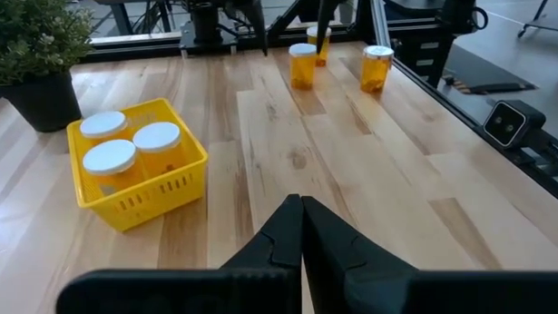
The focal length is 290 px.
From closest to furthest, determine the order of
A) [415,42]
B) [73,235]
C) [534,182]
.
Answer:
[73,235] → [534,182] → [415,42]

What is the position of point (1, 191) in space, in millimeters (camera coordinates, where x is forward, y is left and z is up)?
(326, 314, -39)

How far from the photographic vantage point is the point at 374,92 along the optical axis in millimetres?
498

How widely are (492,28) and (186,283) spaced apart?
15.354 ft

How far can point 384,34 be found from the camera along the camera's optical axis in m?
0.629

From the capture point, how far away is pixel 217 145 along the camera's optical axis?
1.278ft

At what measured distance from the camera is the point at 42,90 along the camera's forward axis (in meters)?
0.373

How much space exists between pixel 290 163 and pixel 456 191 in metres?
0.184

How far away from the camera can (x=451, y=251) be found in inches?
10.16

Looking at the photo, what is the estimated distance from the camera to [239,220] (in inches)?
11.42

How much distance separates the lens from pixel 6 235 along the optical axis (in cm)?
28.1

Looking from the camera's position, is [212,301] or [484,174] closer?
[212,301]

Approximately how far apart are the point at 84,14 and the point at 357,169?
39.9 centimetres

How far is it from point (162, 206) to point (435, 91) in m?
0.459

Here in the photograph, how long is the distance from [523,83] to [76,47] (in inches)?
125.74

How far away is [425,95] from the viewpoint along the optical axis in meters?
0.483

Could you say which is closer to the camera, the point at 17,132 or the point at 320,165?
the point at 320,165

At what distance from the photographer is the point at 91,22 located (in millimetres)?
383

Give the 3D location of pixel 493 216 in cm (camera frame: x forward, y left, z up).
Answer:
(28.8, -21.1, -5.9)

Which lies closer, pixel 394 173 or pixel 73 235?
pixel 73 235

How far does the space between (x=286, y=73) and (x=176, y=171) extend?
14.17 inches

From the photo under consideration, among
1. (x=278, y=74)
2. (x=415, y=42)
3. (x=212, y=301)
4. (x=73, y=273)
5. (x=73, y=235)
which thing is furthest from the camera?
(x=415, y=42)

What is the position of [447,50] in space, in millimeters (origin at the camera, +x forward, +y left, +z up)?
(753, -433, 273)
